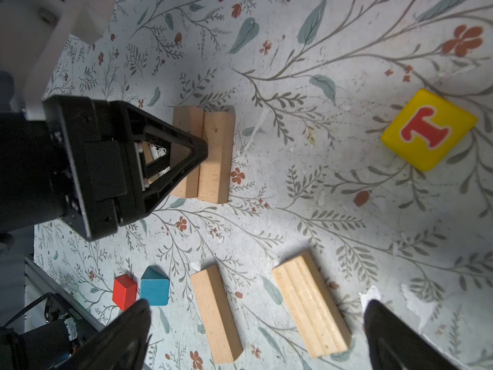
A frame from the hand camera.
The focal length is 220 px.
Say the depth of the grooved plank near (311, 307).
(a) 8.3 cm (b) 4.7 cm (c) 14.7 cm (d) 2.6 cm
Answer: (c) 14.7 cm
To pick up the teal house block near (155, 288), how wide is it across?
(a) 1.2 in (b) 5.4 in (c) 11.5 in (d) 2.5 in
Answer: (a) 1.2 in
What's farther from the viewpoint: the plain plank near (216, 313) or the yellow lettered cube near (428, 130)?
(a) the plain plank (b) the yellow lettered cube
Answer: (a) the plain plank
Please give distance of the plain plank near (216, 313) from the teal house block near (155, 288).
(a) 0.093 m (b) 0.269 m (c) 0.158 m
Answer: (a) 0.093 m
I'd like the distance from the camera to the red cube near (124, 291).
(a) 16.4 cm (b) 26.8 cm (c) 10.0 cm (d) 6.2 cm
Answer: (b) 26.8 cm
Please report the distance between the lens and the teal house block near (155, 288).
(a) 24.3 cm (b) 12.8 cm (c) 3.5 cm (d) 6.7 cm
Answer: (a) 24.3 cm
